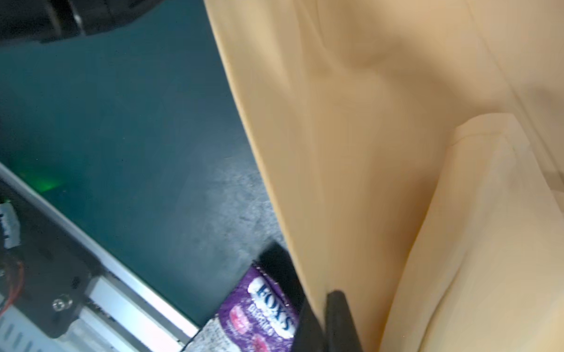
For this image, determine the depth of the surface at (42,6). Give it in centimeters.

The depth is 9 cm.

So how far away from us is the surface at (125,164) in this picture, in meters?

It's roughly 0.28 m from the lens.

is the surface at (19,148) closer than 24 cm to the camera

No.

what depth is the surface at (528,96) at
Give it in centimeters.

It's about 18 cm away.

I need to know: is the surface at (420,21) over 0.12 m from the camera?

Yes.

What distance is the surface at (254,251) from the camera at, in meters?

That's 0.26 m.

